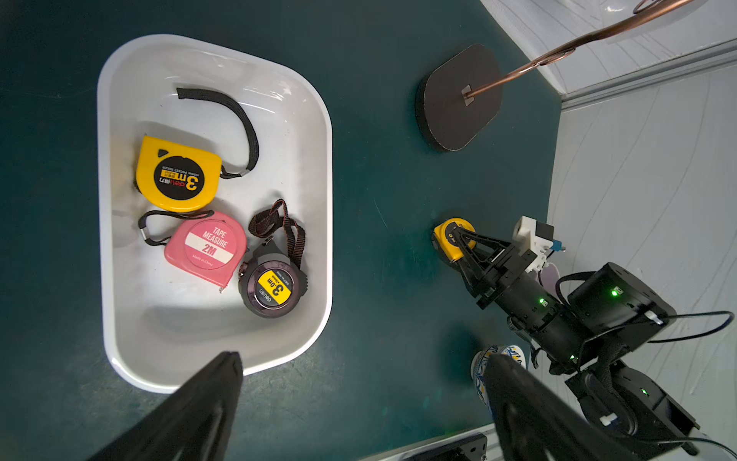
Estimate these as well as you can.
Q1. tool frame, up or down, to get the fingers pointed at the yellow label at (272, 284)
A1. Down.

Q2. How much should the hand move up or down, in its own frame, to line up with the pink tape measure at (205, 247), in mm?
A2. Down by 34 mm.

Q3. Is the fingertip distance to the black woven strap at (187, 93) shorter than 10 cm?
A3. No.

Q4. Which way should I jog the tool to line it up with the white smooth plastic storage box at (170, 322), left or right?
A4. Left.

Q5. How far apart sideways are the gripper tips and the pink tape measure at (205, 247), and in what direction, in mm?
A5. Left by 143 mm.

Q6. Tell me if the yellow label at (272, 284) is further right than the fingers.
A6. No.

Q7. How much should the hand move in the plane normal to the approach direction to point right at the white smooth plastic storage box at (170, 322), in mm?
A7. Left by 177 mm, down by 93 mm.

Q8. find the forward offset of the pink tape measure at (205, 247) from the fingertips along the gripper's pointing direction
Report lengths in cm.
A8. 14 cm.

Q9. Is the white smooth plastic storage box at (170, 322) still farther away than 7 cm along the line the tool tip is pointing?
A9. Yes.

